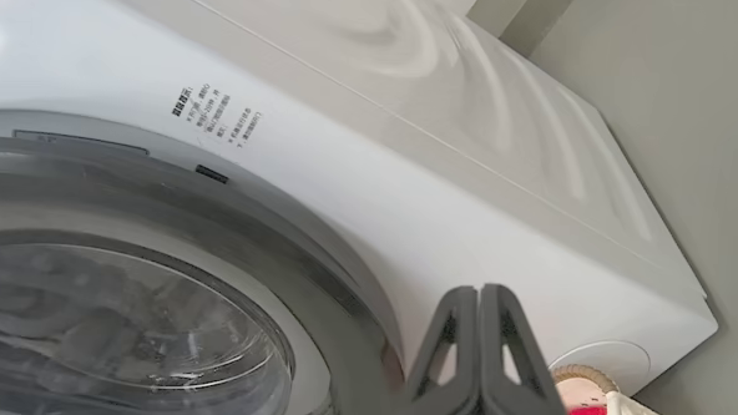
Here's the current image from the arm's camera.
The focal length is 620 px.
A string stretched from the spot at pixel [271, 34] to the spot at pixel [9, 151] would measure 16.3 cm.
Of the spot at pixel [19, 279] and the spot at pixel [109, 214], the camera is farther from the spot at pixel [19, 279].
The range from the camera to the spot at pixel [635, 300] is 47.0 cm.
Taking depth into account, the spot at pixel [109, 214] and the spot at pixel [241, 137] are 8.8 cm apart.
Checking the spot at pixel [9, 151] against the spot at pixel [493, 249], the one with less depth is the spot at pixel [9, 151].
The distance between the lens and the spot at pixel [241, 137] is 40.2 cm.
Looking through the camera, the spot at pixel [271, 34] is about 41.2 cm away.
